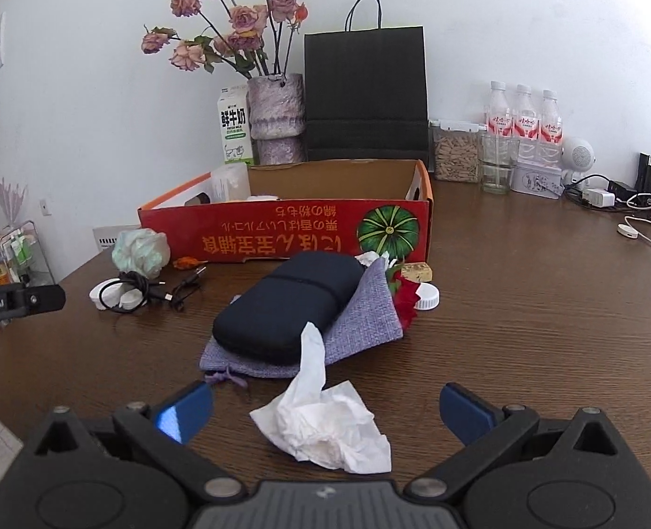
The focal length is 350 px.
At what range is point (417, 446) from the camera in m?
0.17

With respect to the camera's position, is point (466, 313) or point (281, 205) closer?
point (466, 313)

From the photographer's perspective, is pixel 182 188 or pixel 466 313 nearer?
pixel 466 313

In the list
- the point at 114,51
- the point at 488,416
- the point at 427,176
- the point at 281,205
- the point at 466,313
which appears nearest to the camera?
the point at 488,416

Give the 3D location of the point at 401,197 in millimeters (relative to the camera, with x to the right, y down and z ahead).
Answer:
(119, -106, 537)

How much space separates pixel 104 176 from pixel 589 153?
58.21 inches

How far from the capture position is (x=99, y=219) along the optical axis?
1184 millimetres

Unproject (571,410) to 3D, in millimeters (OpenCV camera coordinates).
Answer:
(156, 88, 167)

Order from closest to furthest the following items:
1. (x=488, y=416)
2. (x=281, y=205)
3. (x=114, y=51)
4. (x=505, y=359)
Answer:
(x=488, y=416), (x=505, y=359), (x=281, y=205), (x=114, y=51)

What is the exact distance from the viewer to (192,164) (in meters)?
0.97

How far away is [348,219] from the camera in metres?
0.33

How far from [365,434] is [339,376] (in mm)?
60

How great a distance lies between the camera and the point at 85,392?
211mm

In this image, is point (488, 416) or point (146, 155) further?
point (146, 155)

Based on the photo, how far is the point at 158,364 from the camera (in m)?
0.24

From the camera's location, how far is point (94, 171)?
3.556 ft

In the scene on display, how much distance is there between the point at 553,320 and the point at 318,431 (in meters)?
0.22

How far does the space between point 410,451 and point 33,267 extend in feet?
7.07

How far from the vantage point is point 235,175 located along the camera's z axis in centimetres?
48.0

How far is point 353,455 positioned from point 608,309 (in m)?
0.29

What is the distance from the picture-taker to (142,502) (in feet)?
0.14

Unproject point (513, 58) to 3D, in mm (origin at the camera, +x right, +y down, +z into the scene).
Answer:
(415, -477, 605)

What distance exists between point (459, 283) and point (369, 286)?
127mm
